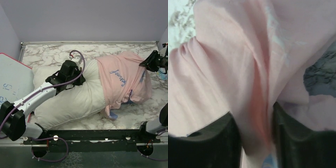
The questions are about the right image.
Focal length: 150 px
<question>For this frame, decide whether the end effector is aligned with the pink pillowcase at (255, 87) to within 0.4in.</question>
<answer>No</answer>
